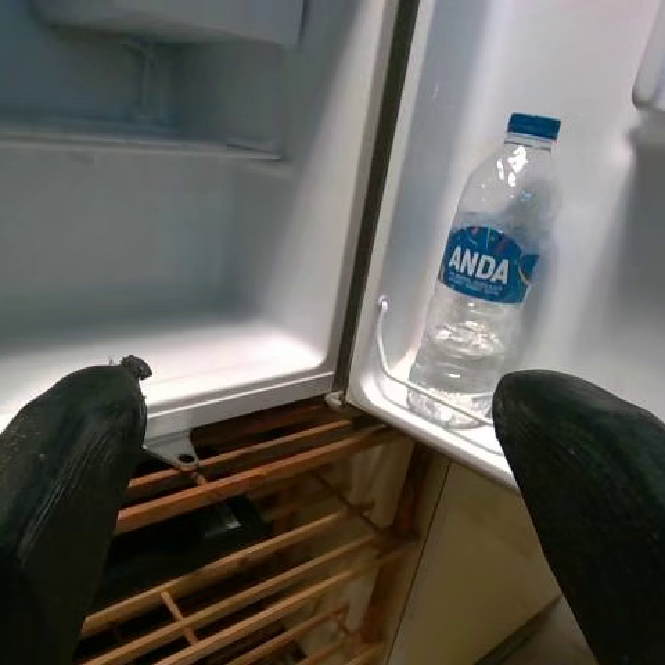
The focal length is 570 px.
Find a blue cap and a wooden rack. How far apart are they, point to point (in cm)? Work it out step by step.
Blue cap: at (535, 125), depth ≈ 35.5 cm
Wooden rack: at (269, 592), depth ≈ 56.4 cm
Difference across the image ≈ 42.7 cm
Depth difference = 56.4 - 35.5 = 20.9 cm
Straight-line distance = sqrt(difference across the image^2 + depth difference^2) = sqrt(42.7^2 + 20.9^2) = 47.5 cm
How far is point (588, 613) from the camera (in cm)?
7.4
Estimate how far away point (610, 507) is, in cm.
6.8
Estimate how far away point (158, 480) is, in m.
0.421
